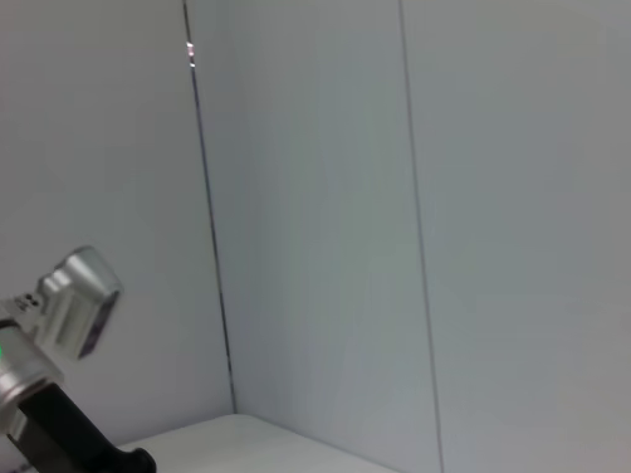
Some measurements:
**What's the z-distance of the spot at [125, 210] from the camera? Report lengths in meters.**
Estimated at 0.919 m.

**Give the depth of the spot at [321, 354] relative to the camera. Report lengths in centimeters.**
The camera is 80.9 cm from the spot at [321, 354].

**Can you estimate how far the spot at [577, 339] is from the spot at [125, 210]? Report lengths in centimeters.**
My estimate is 57.5 cm.

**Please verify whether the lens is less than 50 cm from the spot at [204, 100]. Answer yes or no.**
no

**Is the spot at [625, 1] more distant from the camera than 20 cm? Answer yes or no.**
yes

